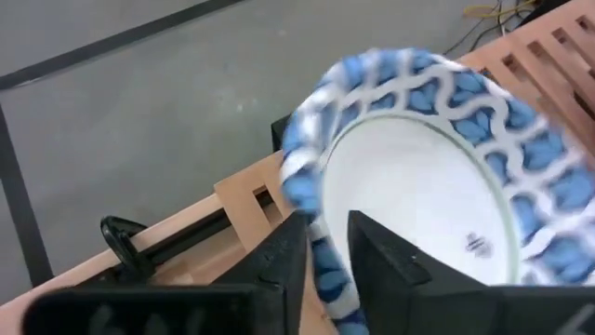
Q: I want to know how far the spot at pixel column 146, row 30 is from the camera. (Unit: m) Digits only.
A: 1.145
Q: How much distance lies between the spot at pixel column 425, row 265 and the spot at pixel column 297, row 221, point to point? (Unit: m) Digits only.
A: 0.039
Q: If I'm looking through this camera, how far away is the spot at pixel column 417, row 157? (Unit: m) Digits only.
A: 0.144
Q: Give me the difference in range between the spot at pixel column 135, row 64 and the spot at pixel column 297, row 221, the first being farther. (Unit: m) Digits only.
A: 1.011
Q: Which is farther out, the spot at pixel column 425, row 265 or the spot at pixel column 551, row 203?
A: spot at pixel column 551, row 203
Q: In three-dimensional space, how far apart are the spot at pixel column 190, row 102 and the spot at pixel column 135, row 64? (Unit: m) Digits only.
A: 0.265
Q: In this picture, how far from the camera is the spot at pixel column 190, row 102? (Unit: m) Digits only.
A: 1.072
